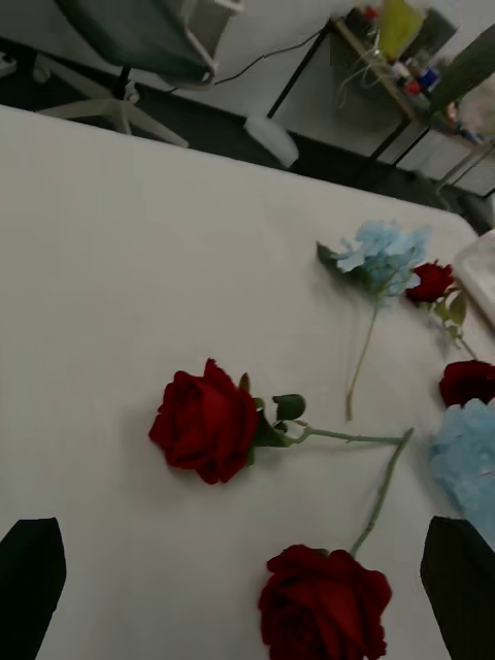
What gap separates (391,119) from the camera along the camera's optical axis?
9.765ft

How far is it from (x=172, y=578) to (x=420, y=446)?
0.350m

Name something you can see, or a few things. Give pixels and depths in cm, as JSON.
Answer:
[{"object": "dark green seat", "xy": [138, 36], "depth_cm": 122.8}, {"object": "cluttered dark-framed shelf", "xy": [397, 77], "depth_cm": 202.0}]

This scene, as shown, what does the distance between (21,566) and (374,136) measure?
3.535 metres

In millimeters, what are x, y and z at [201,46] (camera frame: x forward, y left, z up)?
(1378, 150, 978)

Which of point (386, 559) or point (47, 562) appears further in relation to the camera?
point (386, 559)

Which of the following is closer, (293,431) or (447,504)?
(293,431)

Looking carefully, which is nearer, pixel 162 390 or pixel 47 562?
pixel 47 562

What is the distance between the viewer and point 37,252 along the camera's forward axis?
35.5 centimetres

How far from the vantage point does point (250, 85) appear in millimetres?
2252

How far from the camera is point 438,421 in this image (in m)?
0.552

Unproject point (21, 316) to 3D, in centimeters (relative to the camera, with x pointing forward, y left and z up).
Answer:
(31.6, 17.6, 1.1)

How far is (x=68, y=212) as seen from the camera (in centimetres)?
39.7

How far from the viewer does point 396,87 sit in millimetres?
1916

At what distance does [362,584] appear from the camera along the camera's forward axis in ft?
0.912

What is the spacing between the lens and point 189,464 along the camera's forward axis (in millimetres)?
292

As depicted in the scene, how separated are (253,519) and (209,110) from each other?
2443mm

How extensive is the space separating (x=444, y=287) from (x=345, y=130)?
2.652 meters
